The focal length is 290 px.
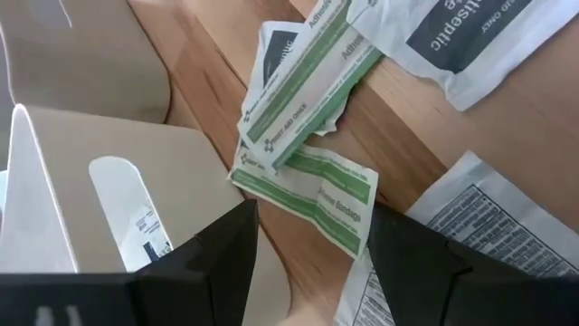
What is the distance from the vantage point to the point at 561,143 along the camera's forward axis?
76 millimetres

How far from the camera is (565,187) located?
0.076 m

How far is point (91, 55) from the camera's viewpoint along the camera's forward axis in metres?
0.156

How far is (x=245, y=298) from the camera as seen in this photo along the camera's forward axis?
0.278ft

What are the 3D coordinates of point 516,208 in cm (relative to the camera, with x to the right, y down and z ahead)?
(6.4, 1.2, 8.3)

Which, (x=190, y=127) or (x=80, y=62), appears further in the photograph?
(x=190, y=127)

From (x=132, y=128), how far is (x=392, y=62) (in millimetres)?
119

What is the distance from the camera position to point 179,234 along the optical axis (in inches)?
4.58

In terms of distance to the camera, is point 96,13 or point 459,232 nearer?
point 459,232

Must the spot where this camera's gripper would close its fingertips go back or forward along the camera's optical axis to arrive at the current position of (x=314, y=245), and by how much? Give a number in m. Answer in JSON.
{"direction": "forward", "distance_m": 0.021}

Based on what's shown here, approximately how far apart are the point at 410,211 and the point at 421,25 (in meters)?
0.061

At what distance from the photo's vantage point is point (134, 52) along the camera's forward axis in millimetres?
184

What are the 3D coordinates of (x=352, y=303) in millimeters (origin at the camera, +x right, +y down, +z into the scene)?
(25, 56, 118)

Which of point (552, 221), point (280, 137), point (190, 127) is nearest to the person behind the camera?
point (552, 221)

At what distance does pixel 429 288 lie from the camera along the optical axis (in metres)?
0.068

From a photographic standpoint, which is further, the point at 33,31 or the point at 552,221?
the point at 33,31

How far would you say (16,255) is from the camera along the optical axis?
0.195 m

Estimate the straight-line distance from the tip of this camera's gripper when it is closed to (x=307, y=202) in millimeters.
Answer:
20

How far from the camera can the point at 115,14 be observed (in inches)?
7.85

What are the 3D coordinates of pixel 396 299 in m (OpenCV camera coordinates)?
(0.030, 0.038, 0.083)

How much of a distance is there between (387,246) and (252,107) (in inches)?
3.48

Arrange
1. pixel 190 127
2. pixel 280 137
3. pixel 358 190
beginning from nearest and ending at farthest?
pixel 358 190 < pixel 280 137 < pixel 190 127

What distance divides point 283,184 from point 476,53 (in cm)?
8.8

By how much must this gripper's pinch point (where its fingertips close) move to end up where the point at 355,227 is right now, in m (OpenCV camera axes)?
(0.014, 0.005, 0.002)

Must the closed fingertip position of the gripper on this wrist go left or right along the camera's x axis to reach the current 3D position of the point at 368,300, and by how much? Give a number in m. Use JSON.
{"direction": "right", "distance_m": 0.020}

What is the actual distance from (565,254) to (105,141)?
161mm
